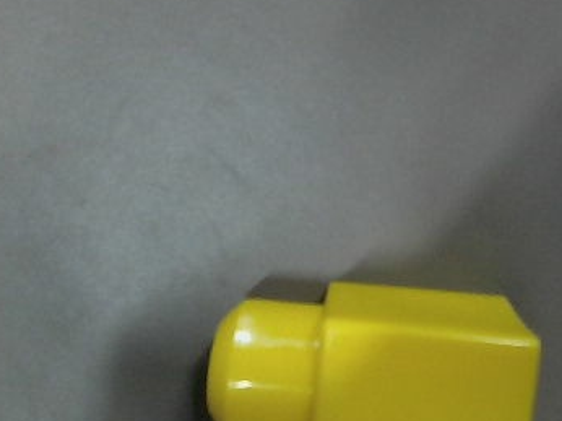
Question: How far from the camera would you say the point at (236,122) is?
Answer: Around 15.7 cm.

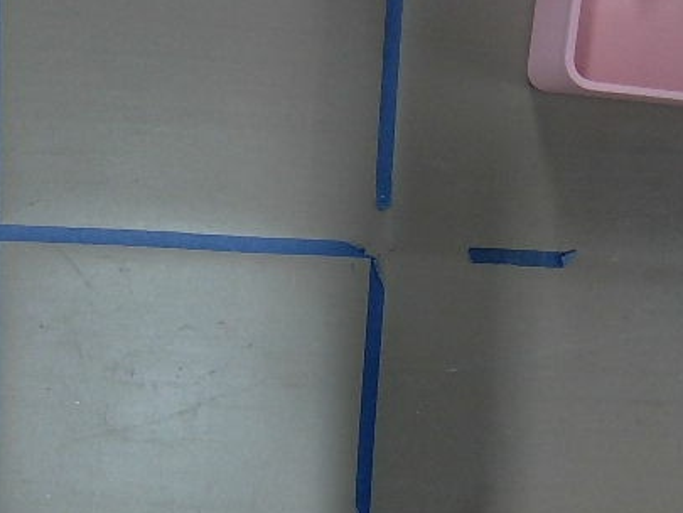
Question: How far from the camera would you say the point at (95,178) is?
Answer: Around 47.4 cm.

